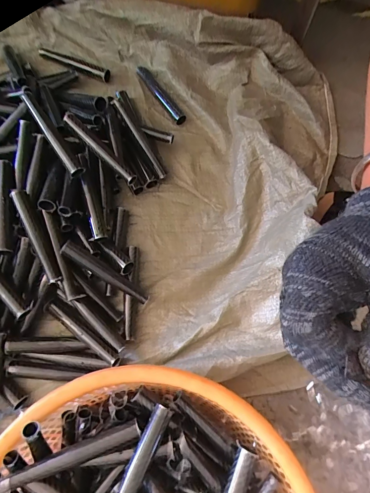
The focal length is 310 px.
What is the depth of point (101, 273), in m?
0.466
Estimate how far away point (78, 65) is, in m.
0.603
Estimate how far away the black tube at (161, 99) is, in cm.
61.0
